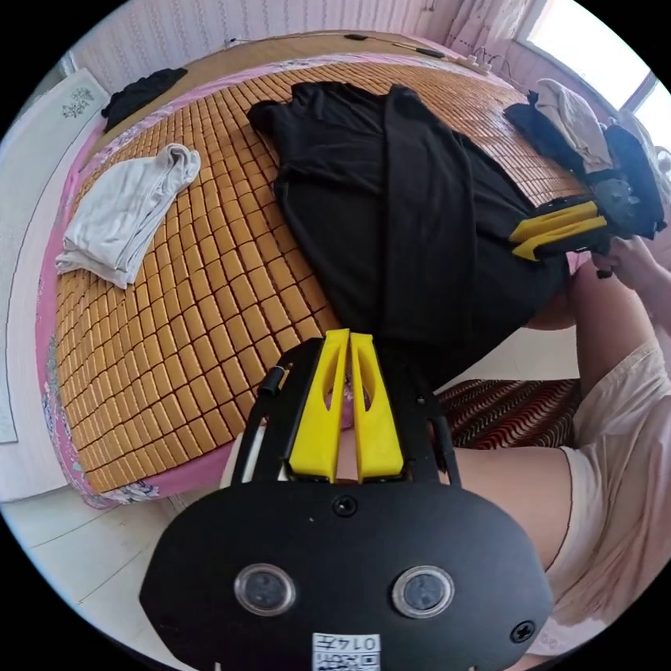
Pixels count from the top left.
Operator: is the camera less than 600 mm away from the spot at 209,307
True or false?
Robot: true
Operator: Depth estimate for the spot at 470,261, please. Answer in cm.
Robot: 31.1 cm
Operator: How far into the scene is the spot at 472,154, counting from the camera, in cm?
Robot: 36.4 cm
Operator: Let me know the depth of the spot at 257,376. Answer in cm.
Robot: 28.3 cm
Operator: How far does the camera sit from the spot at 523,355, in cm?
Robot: 102.2 cm
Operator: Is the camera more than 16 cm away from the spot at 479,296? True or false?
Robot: true
